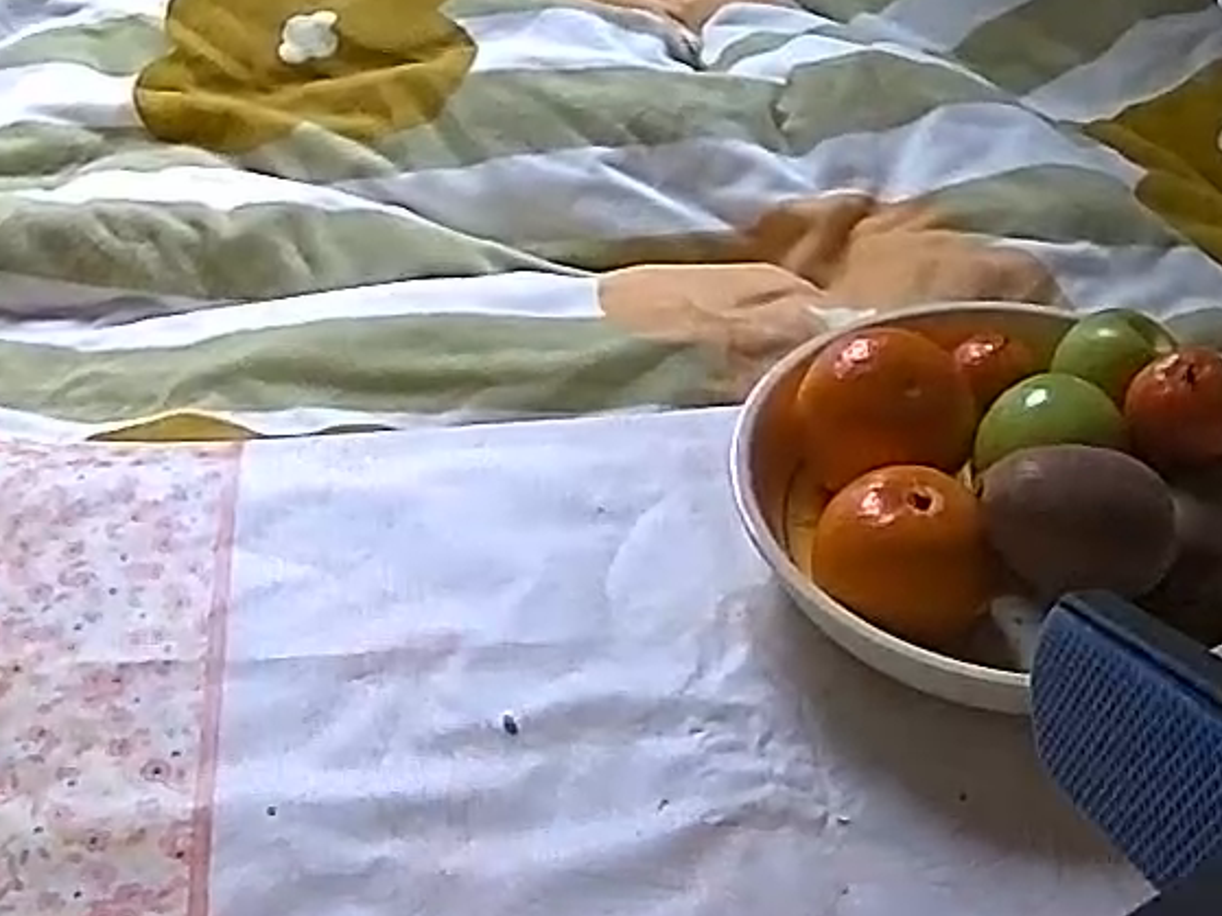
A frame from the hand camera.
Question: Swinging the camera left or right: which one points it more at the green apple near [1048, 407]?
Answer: right

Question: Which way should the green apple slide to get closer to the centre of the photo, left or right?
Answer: left

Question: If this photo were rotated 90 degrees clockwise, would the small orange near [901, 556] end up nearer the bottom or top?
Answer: bottom

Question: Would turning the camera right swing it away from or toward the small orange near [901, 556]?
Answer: toward

